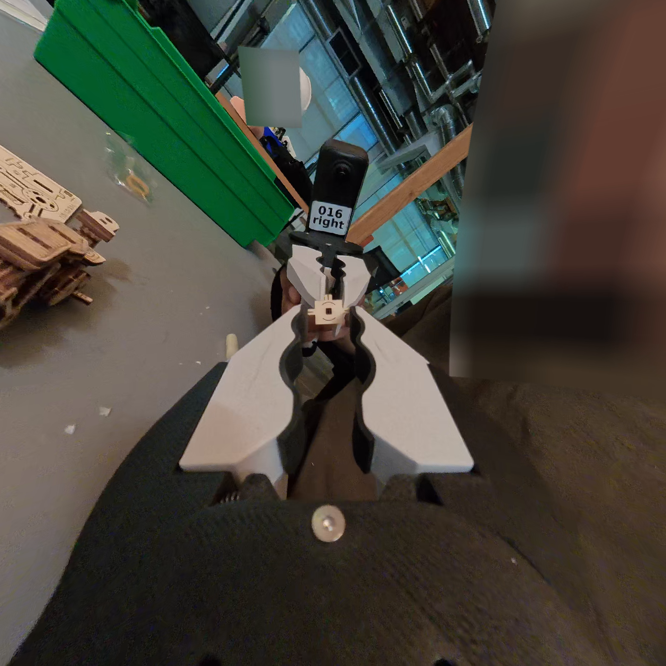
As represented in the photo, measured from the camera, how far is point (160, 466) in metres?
0.06

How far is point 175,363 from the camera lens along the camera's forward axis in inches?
7.14

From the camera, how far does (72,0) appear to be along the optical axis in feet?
0.82

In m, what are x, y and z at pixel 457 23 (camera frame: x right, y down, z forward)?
(1.326, -3.301, 2.980)

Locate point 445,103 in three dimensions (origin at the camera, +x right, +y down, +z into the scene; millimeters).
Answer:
(1446, -2952, 3589)

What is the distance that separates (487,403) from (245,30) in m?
1.31

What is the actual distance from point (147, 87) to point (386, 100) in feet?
19.16

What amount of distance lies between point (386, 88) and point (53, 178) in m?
5.57

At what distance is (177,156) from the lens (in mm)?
344

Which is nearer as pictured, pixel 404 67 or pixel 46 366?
pixel 46 366

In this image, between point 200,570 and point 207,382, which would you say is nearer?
point 200,570

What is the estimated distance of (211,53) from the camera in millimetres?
2374

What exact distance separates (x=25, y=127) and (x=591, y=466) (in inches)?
17.75

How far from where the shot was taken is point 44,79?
26.3 centimetres

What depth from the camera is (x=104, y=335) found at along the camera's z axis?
152 mm

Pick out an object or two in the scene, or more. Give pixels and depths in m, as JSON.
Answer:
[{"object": "green bin", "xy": [162, 119], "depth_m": 0.317}]

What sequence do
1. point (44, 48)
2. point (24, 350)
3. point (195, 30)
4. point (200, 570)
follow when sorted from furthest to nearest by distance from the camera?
point (195, 30), point (44, 48), point (24, 350), point (200, 570)

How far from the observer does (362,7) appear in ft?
12.18
